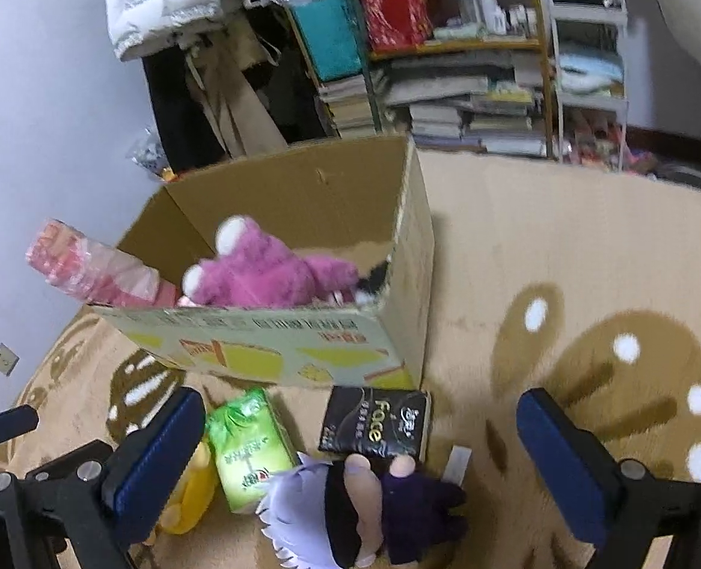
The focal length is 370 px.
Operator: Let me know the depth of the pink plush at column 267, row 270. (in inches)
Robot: 7.5 inches.
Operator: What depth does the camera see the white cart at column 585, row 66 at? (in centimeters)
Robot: 66.3 centimeters.
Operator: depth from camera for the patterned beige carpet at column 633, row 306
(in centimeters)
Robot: 22.0 centimeters.
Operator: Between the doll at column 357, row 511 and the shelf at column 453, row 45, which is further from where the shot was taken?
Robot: The shelf.
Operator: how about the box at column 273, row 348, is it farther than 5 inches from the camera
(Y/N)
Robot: Y.
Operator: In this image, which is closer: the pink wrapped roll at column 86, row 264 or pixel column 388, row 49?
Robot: The pink wrapped roll at column 86, row 264.
